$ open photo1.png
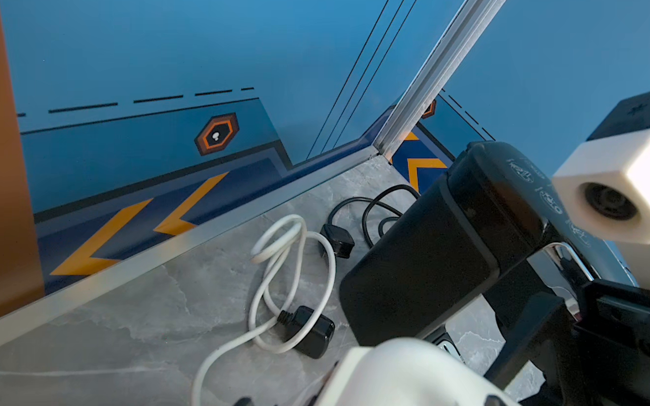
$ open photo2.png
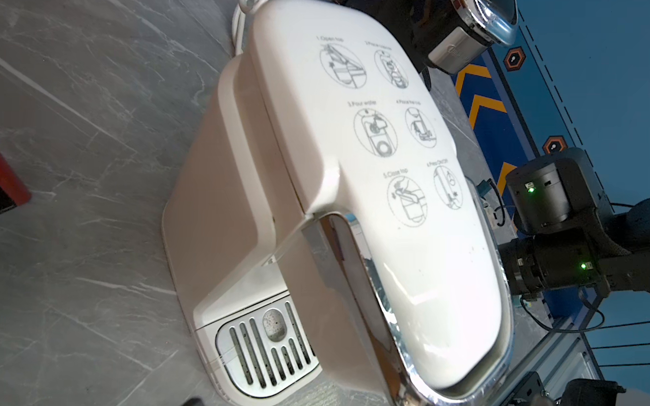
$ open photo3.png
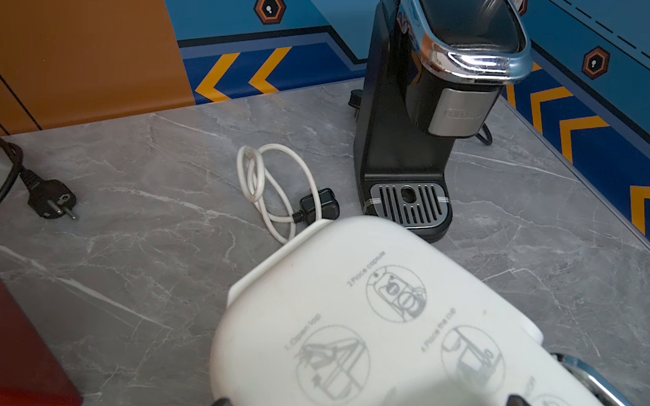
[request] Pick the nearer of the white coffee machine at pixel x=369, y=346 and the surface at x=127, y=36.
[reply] The white coffee machine at pixel x=369, y=346 is the nearer one.
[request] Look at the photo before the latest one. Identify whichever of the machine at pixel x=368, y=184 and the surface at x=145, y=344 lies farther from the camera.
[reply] The surface at x=145, y=344 is further away.
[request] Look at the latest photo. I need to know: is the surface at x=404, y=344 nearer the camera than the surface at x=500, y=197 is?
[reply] yes
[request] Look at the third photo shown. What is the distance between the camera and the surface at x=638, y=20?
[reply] The surface at x=638, y=20 sits about 44.5 cm away.
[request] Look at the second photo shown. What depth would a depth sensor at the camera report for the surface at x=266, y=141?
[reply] It's roughly 15.3 cm from the lens.
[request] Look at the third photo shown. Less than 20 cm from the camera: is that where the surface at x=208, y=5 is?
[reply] no
